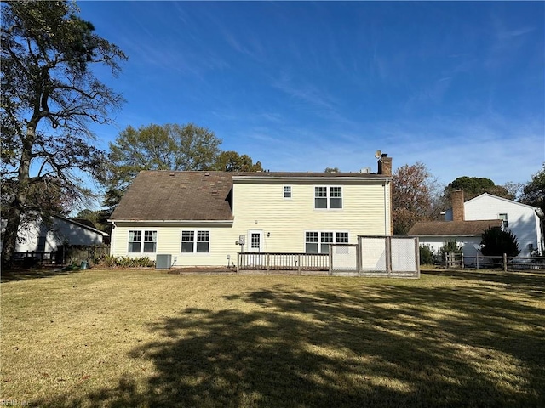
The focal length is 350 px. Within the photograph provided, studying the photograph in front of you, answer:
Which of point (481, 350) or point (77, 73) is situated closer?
point (481, 350)

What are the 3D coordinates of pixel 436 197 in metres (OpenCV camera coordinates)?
(23.69, -0.92, 50.62)

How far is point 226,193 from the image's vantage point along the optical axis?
23641 mm

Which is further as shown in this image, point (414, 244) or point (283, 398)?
point (414, 244)

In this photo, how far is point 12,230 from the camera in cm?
1775

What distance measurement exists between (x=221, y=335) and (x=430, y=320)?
4.44 m

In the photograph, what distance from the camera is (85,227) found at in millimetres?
32594

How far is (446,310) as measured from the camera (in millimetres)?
8477

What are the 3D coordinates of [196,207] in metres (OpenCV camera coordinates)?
(-4.78, 0.24, 21.95)

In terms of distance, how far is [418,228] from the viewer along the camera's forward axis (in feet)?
114

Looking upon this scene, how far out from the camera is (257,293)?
10.8 m

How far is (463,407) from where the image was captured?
3.52 m

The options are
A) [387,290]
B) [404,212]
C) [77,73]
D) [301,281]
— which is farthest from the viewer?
[404,212]

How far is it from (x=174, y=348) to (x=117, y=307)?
152 inches

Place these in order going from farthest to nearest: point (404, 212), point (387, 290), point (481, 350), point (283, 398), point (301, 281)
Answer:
point (404, 212)
point (301, 281)
point (387, 290)
point (481, 350)
point (283, 398)

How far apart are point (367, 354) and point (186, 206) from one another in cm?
1851

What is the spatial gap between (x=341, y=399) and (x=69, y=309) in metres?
7.14

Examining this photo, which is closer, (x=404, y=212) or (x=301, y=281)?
(x=301, y=281)

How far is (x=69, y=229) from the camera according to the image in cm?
3159

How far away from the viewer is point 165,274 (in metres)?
17.4

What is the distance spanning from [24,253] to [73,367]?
23.8 metres

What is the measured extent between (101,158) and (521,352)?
2033 cm

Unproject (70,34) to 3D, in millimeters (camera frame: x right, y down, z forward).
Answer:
(-9077, -7625, 15719)
